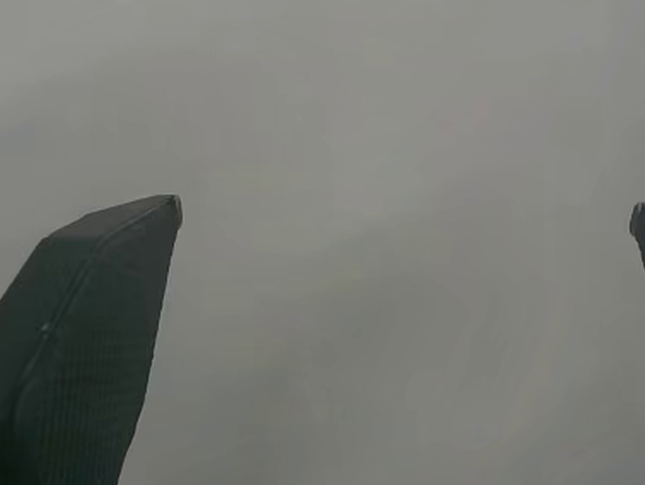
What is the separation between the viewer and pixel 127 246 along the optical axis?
8.1 cm

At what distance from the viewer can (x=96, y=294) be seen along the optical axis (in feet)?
0.237

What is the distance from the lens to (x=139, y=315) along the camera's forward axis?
0.275ft

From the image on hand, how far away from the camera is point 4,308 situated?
2.65 inches

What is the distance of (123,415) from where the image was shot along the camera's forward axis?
0.078 m
